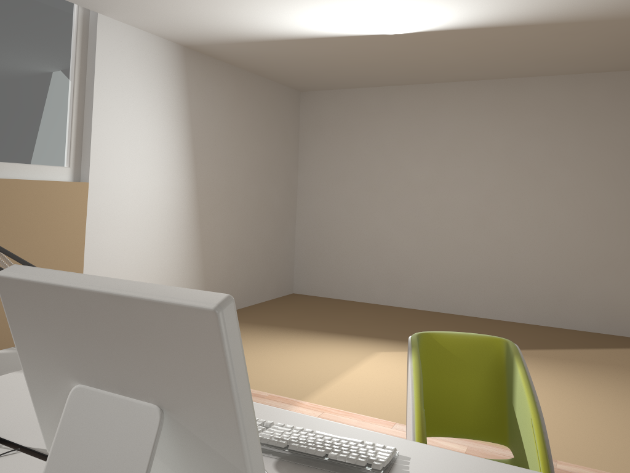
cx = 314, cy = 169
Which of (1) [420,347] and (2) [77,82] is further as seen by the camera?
(2) [77,82]

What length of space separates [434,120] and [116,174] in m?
3.61

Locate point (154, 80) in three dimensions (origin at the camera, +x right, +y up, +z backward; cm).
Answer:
(-141, 78, -477)

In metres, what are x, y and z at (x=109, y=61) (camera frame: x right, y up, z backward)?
(-1.64, 0.86, -4.33)

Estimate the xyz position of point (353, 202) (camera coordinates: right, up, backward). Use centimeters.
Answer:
(48, -41, -671)

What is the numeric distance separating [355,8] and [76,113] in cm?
226

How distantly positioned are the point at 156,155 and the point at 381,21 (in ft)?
7.40

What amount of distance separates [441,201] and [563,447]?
11.7 feet

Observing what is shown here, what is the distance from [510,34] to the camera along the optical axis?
4391 mm

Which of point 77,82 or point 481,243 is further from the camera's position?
point 481,243

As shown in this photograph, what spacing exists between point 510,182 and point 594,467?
360cm

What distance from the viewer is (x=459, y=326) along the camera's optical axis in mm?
5506

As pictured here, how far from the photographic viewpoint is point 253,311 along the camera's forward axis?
5827mm

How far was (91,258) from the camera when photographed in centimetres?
419

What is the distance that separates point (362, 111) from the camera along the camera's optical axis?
22.1ft

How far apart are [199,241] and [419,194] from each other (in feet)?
8.51

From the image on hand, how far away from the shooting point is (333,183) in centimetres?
685

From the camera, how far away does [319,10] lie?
400 centimetres

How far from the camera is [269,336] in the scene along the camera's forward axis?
484 cm

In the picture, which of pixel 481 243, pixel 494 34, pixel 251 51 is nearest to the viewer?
pixel 494 34

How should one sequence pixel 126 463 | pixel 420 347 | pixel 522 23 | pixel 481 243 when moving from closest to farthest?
pixel 126 463
pixel 420 347
pixel 522 23
pixel 481 243

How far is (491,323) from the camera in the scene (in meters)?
5.70

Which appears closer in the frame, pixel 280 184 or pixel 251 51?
pixel 251 51
